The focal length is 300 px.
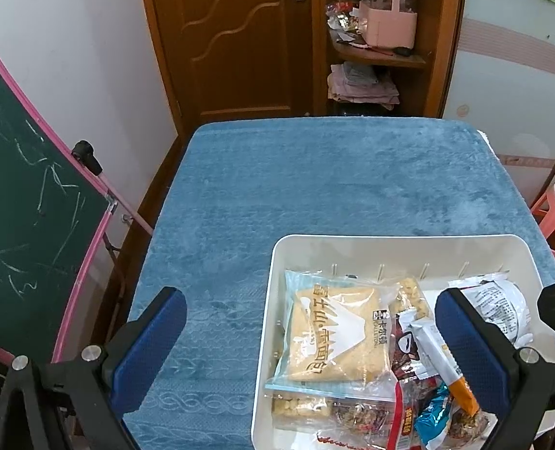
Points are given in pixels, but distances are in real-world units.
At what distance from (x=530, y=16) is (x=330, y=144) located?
33.57 inches

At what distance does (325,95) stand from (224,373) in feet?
4.892

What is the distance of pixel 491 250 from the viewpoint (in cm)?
30.0

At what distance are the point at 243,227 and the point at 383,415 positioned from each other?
32.7cm

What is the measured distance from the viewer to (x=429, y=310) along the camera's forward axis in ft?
1.025

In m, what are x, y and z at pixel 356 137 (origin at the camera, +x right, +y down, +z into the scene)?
(0.160, -0.179, 0.579)

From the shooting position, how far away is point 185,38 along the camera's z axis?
1294 mm

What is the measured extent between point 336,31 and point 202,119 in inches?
38.63

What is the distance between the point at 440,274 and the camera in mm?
332

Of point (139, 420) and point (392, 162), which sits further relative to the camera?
point (392, 162)

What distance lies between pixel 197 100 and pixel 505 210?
1628 millimetres

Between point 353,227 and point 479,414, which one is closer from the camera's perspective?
point 479,414

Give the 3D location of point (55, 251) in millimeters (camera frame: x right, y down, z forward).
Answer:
(-511, 69, 541)

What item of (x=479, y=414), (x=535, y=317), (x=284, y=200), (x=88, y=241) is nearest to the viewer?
(x=479, y=414)

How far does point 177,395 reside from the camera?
0.301 meters

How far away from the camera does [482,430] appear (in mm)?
203

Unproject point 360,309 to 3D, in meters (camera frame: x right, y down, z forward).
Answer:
(0.082, 0.087, 0.285)

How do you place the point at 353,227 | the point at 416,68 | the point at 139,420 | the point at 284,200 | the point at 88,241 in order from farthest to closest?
1. the point at 416,68
2. the point at 88,241
3. the point at 284,200
4. the point at 353,227
5. the point at 139,420

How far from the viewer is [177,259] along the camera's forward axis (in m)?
0.431

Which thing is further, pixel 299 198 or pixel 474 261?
pixel 299 198

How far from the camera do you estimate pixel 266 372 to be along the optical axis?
0.254 meters

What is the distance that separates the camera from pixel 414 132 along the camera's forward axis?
579 millimetres

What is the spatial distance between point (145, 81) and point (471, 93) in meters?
1.482
